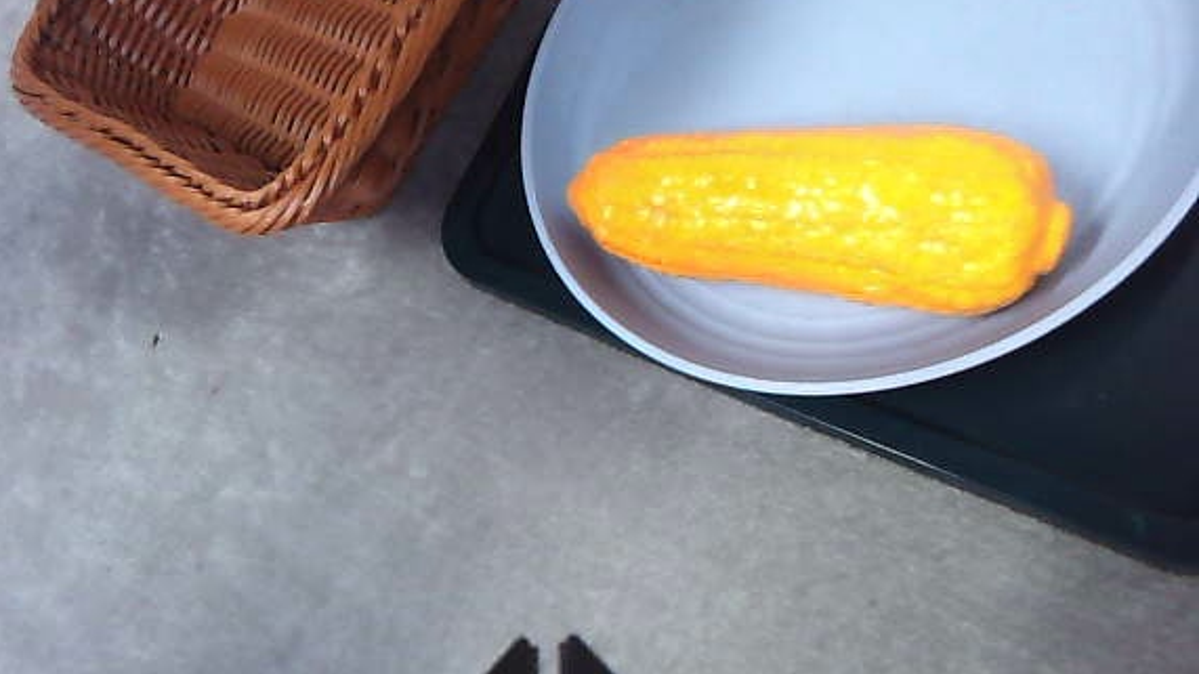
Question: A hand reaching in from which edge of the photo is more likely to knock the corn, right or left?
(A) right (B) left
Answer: (A) right

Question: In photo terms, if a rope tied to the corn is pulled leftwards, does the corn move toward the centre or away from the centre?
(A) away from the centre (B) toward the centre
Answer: (B) toward the centre

